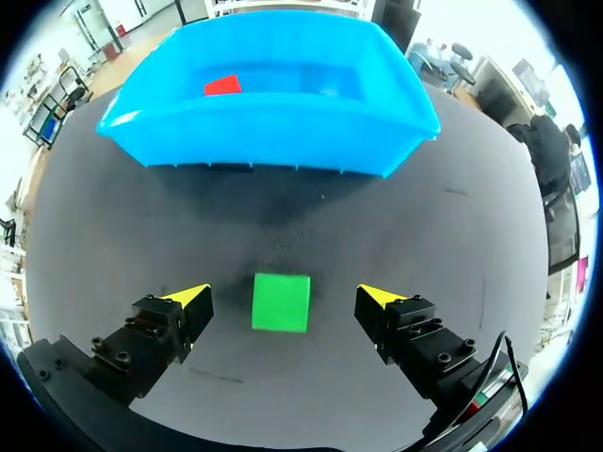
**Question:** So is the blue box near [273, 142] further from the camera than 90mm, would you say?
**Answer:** yes

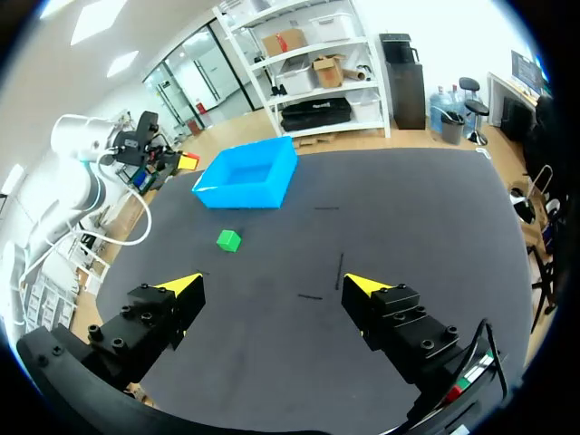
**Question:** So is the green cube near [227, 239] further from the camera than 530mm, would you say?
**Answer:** no

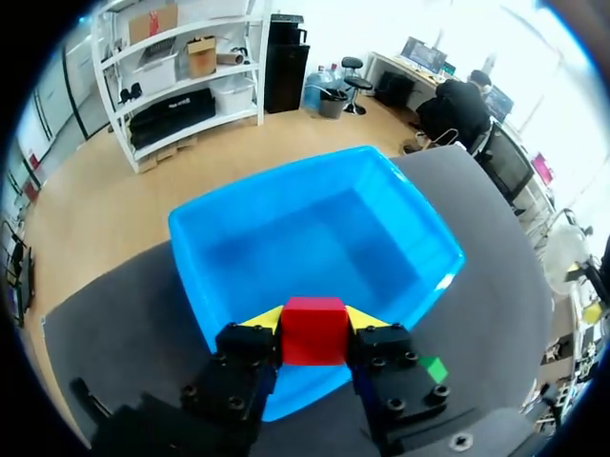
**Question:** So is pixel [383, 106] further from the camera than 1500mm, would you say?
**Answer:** yes

